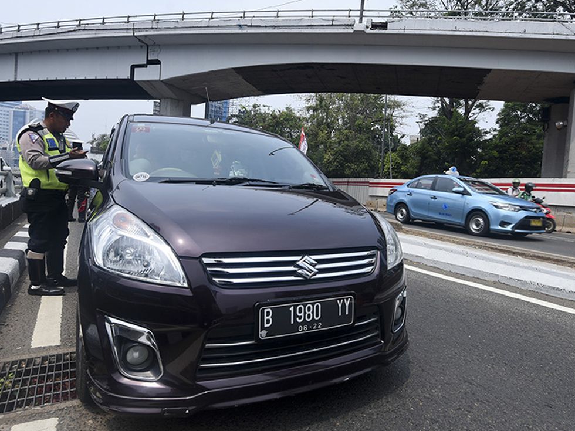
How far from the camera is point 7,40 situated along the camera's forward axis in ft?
78.1

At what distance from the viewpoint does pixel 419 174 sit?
34.8 meters

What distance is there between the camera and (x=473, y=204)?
10.3 metres

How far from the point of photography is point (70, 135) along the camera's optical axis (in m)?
6.60

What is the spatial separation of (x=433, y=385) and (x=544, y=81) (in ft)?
71.7

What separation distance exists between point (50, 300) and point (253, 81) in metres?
22.1

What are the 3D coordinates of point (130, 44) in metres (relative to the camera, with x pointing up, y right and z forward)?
(9.20, -8.41, 23.02)

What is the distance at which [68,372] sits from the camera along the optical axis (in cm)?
253

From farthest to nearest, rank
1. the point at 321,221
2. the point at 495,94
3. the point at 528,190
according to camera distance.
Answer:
the point at 495,94 → the point at 528,190 → the point at 321,221

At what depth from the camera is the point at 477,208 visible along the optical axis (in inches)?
402

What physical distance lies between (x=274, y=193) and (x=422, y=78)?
21.4 meters

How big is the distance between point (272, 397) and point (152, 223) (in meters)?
0.94

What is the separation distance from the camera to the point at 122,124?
3.31 metres

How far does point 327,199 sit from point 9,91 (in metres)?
34.7

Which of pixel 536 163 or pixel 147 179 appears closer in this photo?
pixel 147 179

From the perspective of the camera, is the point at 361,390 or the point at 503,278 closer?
the point at 361,390

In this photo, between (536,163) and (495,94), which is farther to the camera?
(536,163)

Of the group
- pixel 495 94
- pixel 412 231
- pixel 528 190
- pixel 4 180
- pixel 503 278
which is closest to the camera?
pixel 503 278

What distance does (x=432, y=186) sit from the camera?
1166cm

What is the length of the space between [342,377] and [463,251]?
4.75m

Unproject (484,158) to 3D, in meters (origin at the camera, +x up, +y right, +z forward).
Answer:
(4.27, 14.66, 31.41)

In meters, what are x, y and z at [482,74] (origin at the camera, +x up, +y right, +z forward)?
(6.65, 9.18, 19.92)

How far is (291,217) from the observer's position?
219 cm
